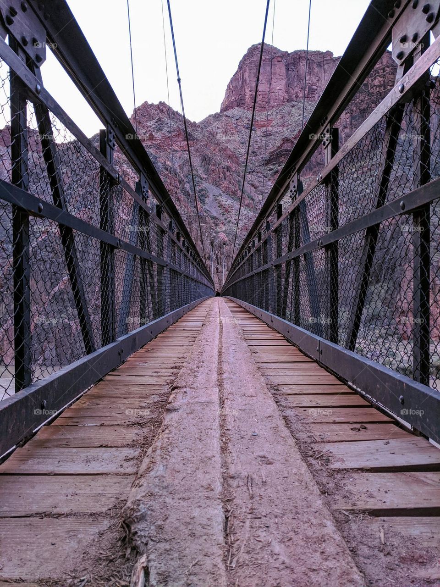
Longest side of the metal post at (x=21, y=235) — how long in metres? Return JSON.

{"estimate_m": 1.42}

Next, the distance between the wooden plank at (x=85, y=435) and the metal post at (x=21, y=235). (Unit: metres) Return JSON.

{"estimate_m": 0.85}

What's the metal post at (x=21, y=235)'s width in metres? Return JSON.

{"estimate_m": 0.06}

depth from camera for the metal post at (x=21, y=235)
(Unit: metres) Return JSON.

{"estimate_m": 1.65}

